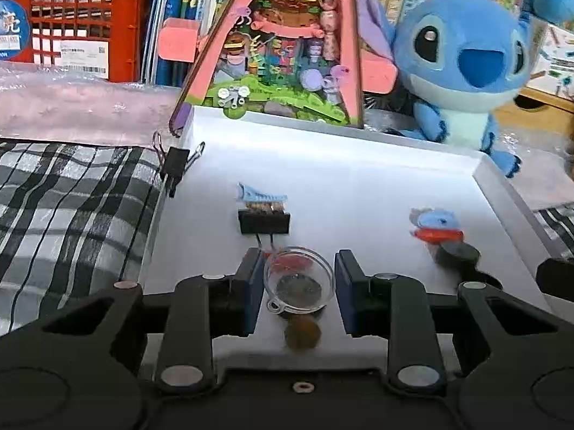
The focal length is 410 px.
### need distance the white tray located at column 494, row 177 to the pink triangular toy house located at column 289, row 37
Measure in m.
0.242 m.

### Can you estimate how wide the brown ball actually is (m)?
0.020 m.

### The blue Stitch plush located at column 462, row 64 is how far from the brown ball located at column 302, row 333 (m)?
0.273 m.

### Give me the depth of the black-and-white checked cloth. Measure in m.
0.226 m.

